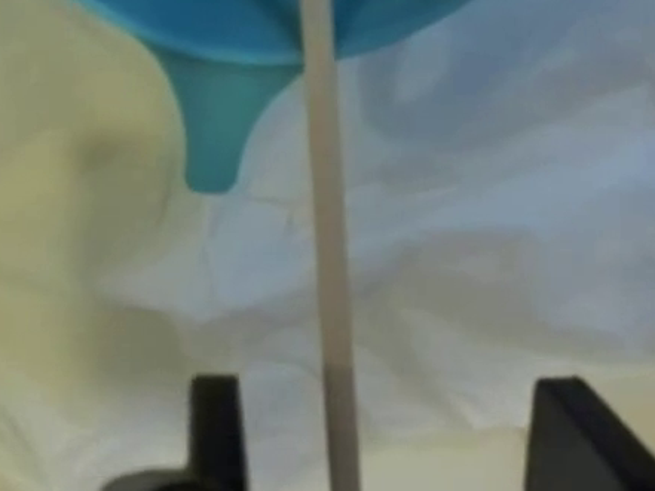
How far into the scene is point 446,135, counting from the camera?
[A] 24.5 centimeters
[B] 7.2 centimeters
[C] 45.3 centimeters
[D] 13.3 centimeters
A
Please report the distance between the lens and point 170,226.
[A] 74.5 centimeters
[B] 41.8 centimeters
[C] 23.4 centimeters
C
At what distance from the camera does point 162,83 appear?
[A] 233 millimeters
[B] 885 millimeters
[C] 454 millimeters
A
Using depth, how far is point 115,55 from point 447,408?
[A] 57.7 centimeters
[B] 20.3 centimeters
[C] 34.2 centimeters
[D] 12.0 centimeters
D
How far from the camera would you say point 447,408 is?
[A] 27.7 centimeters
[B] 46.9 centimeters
A
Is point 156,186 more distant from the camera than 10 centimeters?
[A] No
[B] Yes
B
